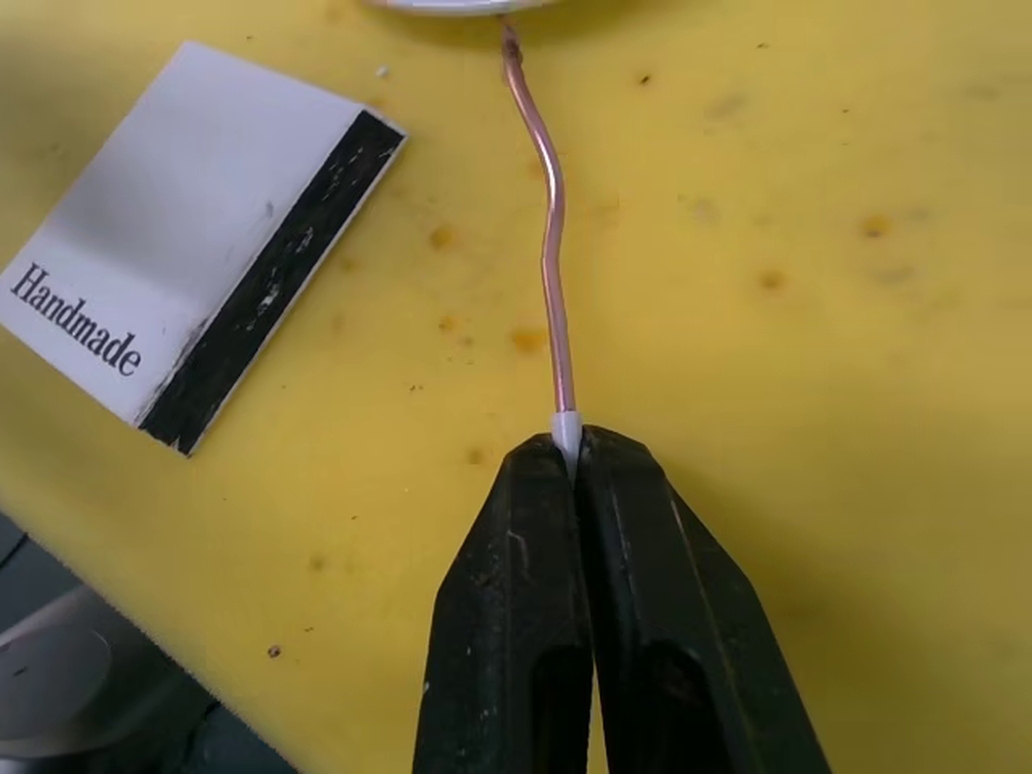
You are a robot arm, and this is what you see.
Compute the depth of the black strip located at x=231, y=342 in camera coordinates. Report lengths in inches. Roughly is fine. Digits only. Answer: 5
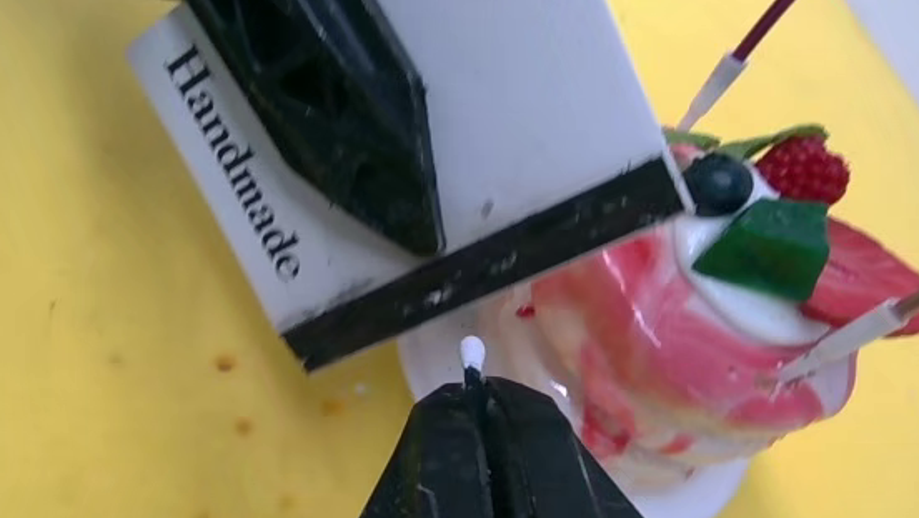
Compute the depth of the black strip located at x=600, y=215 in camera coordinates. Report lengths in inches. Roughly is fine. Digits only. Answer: 4
